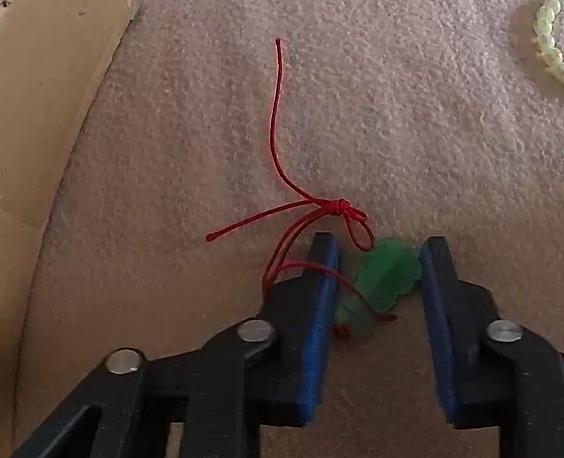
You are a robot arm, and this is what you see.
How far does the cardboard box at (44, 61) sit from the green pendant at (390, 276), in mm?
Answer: 115 mm
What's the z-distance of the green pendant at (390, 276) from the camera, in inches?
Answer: 5 in
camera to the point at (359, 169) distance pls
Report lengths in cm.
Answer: 13 cm
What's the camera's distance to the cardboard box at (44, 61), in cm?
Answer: 11 cm
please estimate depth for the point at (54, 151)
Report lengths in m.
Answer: 0.13 m
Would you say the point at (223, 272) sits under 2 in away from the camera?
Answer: No
